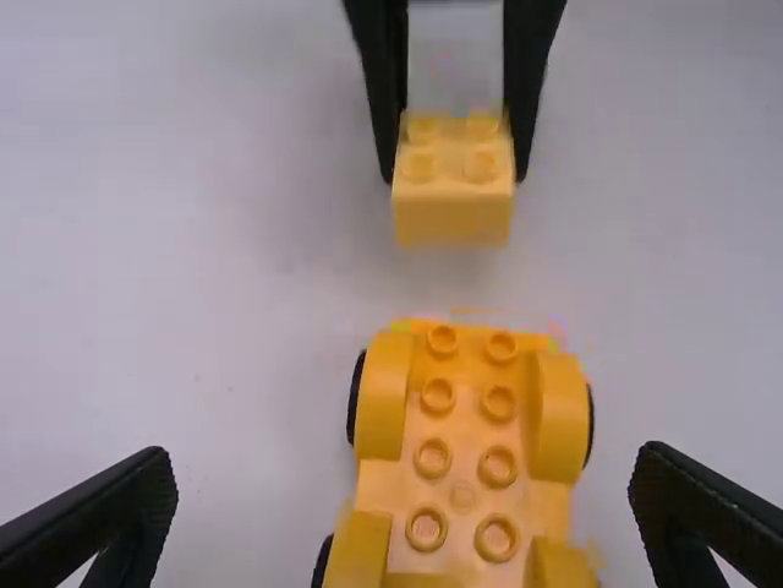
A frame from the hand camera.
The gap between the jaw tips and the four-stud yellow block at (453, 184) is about 7.4 centimetres.
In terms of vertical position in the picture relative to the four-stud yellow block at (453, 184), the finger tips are further down.
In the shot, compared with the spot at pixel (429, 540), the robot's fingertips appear higher.
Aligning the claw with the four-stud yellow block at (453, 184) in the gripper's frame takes 1.3 centimetres to the right and 4.4 centimetres up.
